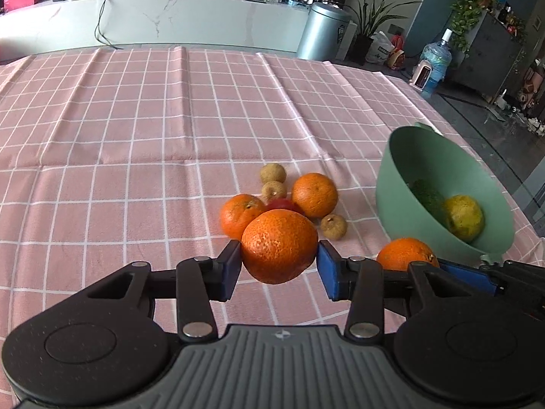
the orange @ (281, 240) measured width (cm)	3.8
